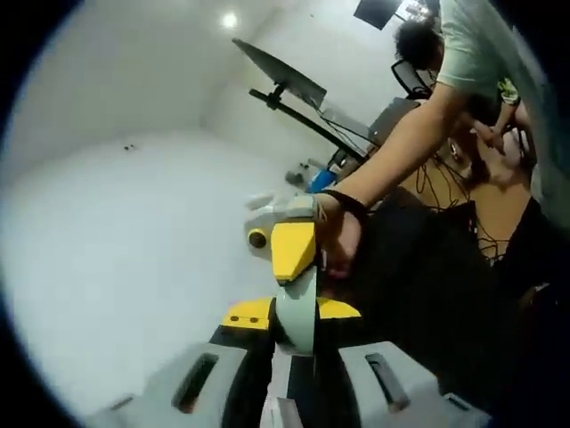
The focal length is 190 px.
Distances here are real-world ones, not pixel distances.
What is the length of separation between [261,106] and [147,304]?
2256 millimetres

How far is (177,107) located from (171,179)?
1035 mm

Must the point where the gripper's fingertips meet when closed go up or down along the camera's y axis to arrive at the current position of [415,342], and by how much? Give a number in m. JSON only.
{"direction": "down", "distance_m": 0.196}

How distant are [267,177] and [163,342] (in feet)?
6.019

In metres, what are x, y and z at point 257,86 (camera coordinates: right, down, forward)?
(-0.374, -1.554, 1.896)

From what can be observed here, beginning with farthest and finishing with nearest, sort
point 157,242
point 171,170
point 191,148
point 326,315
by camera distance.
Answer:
point 191,148, point 171,170, point 157,242, point 326,315

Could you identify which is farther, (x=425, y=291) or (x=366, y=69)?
(x=366, y=69)

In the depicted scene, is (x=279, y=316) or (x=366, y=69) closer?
(x=279, y=316)

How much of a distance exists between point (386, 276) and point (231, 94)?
2452 mm

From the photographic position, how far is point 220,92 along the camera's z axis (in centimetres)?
192.1

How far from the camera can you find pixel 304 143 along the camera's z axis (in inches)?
86.13

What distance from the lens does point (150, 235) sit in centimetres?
67.5

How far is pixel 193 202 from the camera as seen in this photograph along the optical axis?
1.031 m

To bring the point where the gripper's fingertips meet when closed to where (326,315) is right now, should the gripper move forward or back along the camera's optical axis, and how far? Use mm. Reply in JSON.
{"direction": "back", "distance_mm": 39}

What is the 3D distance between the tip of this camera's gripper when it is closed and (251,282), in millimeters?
765

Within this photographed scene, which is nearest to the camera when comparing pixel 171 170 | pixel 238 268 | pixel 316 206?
pixel 316 206

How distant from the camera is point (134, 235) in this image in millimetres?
612

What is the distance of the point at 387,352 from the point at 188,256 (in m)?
0.842

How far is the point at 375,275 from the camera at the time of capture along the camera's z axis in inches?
19.08

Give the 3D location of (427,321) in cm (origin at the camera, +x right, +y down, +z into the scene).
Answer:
(26.7, 20.5, 24.3)

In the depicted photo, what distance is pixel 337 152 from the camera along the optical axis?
1.909m

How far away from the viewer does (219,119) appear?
209.4 centimetres

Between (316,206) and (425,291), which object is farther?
(425,291)

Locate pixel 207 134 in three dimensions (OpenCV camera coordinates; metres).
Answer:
(-1.064, -1.060, 2.169)

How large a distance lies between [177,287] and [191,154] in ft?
4.274

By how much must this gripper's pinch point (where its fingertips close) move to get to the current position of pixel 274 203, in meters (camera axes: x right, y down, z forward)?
(-0.013, -0.063, 0.093)

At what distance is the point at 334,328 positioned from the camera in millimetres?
73
